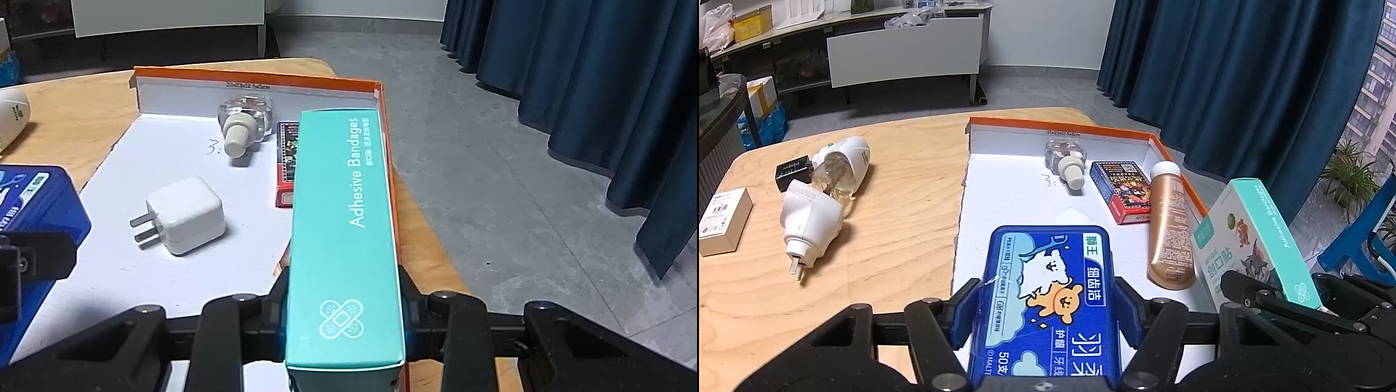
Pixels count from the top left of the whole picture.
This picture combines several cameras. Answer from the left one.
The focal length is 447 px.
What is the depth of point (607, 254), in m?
0.84
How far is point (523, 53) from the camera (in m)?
1.36
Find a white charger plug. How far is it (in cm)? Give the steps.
Position in the image: (183, 215)
Edges: (161, 186), (192, 250)
Apparent span = sqrt((192 - 161)^2 + (250 - 186)^2) = 71 px
Physical span: about 4.4 cm
Depth = focal length * physical span / apparent span = 447 * 4.4 / 71 = 27.7 cm
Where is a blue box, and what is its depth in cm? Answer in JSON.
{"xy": [9, 212], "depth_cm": 13.3}
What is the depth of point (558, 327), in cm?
7.9
